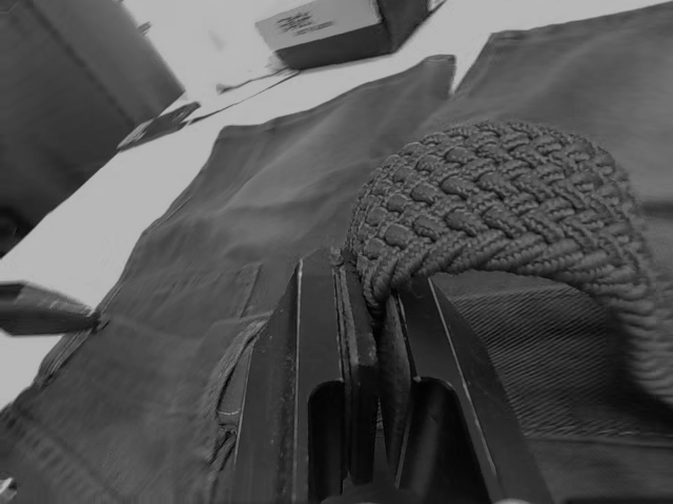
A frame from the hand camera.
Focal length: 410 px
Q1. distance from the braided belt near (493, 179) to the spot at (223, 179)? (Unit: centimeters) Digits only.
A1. 38.2

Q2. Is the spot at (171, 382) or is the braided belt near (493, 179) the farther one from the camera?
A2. spot at (171, 382)

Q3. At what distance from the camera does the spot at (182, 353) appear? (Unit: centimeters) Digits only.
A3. 23.8

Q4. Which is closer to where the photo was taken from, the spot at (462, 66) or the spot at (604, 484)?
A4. spot at (604, 484)

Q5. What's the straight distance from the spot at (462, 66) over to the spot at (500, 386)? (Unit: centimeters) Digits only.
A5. 31.2

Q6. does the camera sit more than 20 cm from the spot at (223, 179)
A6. Yep.

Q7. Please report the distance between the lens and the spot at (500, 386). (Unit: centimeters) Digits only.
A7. 6.2

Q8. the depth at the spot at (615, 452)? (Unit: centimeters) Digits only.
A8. 10.4

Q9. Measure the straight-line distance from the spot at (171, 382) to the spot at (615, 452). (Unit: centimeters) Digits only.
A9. 20.0

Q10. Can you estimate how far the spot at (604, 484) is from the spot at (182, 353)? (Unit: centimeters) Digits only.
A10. 20.6

